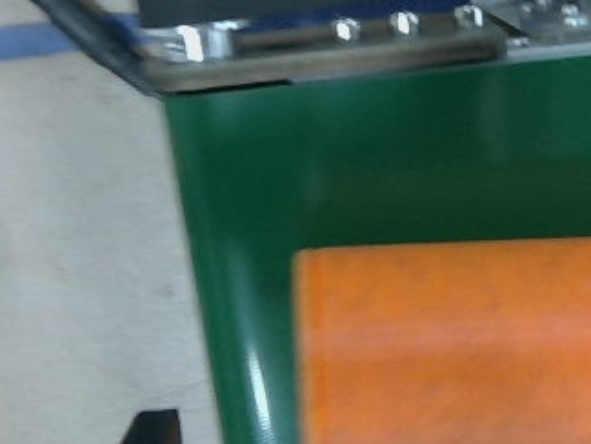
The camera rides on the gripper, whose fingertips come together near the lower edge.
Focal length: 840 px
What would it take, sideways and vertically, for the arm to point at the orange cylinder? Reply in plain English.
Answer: Just 0.006 metres to the right and 0.002 metres up.
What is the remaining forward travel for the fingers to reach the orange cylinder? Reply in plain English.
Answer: Roughly 0.030 metres ahead of the tips.
